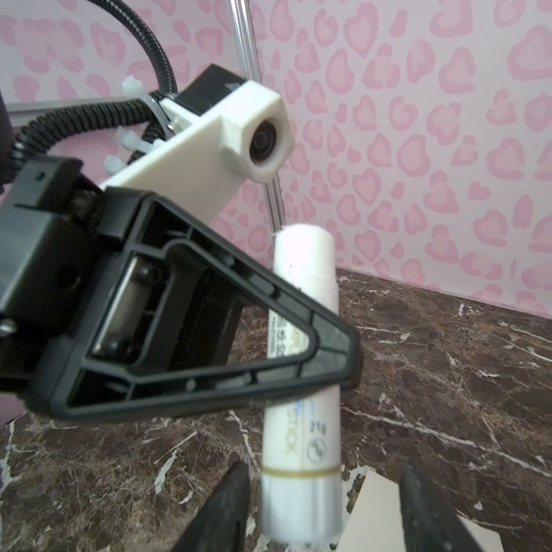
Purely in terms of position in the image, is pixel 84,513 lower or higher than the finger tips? lower
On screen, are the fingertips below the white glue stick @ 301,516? no
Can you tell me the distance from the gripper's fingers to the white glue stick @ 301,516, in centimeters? 1.6 centimeters
